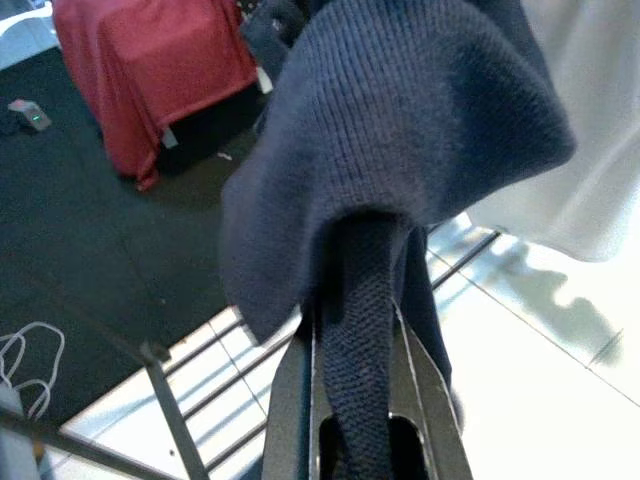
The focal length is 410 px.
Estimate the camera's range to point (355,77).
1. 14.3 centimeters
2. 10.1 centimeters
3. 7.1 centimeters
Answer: 3
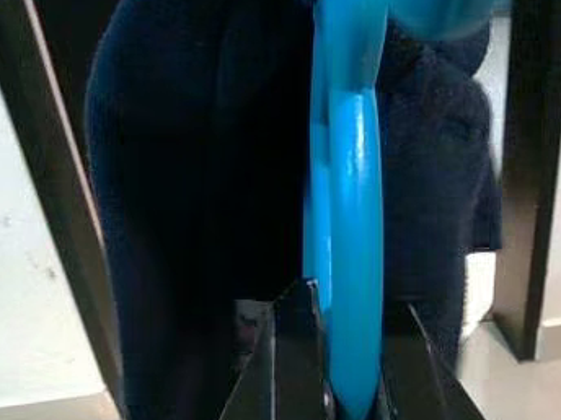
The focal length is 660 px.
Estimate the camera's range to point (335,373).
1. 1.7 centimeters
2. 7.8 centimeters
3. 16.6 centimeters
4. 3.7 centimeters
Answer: 2
